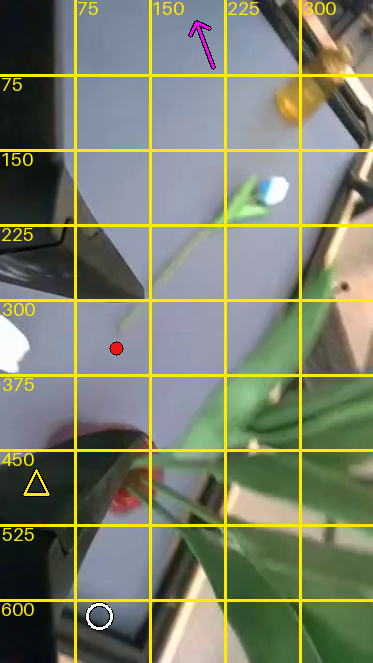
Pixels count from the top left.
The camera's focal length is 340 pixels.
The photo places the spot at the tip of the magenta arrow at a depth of 484 millimeters.
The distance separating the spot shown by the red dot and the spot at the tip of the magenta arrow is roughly 504 millimeters.
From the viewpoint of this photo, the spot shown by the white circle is 267 millimeters away.
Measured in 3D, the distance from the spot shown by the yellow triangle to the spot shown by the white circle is 275 millimeters.
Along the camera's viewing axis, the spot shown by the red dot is 321 millimeters out.
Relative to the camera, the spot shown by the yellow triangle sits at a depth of 75 millimeters.
